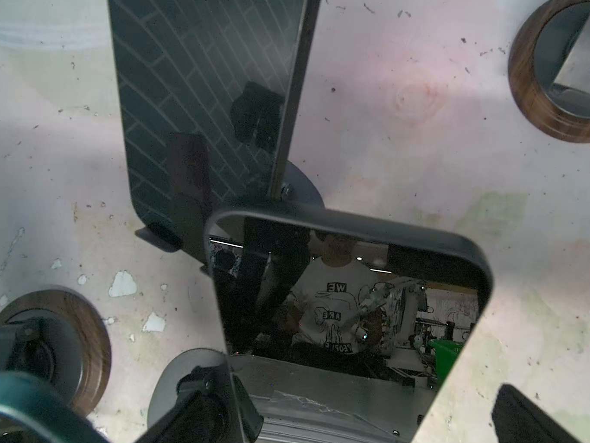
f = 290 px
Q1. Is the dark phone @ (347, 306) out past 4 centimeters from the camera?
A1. Yes.

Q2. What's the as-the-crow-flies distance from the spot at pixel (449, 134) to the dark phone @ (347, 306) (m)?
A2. 0.162 meters.

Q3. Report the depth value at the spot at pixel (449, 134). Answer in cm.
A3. 18.7 centimeters.

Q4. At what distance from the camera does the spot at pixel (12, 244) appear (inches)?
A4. 10.3 inches.

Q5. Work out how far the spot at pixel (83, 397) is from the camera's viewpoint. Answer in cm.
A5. 22.7 centimeters.

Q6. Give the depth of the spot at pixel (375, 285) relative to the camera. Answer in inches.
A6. 2.8 inches.

